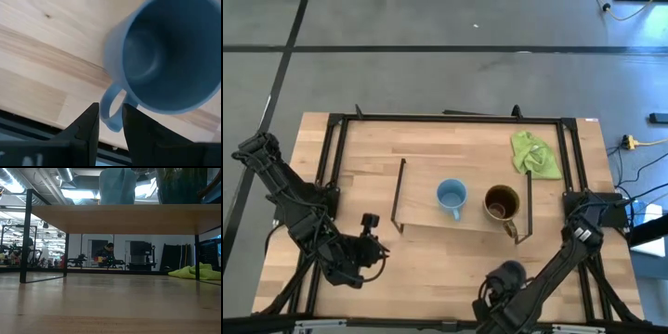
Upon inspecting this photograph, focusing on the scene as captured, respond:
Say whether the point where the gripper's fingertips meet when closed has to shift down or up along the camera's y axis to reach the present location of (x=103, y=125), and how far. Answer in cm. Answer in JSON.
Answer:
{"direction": "down", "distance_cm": 4.0}

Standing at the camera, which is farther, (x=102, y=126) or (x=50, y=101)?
(x=102, y=126)

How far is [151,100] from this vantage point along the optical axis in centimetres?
13.4

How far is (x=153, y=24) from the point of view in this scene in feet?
0.567

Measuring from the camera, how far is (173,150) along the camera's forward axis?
0.050m

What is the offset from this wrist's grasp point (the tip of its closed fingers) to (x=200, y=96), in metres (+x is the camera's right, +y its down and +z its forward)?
(0.070, -0.008, 0.015)

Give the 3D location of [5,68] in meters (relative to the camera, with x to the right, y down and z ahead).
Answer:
(-0.124, -0.017, 0.167)

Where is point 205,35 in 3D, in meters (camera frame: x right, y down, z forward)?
(0.077, -0.039, 0.129)

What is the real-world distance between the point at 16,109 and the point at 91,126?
156 millimetres

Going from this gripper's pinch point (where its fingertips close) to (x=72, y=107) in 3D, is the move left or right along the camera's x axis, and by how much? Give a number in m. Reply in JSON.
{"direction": "left", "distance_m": 0.051}

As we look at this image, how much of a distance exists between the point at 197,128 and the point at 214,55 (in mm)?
155

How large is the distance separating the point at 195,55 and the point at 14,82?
197 mm

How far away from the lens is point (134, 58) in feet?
0.646

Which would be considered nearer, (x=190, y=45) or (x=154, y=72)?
(x=190, y=45)

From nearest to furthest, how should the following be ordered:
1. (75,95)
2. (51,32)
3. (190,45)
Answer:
1. (190,45)
2. (51,32)
3. (75,95)

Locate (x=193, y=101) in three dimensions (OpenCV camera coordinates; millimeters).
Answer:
(66, 15, 125)

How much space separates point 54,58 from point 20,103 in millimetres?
71

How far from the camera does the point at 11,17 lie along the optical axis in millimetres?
158

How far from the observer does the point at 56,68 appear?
179mm

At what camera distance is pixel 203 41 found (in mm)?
133

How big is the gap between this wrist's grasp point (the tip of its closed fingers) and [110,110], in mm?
98

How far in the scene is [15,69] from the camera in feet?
0.555

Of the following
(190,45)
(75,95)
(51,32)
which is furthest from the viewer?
(75,95)

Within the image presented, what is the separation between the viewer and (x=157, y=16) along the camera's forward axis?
0.154 meters

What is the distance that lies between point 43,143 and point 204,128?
0.269 meters

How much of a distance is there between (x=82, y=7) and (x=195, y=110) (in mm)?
212

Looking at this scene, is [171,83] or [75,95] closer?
[171,83]
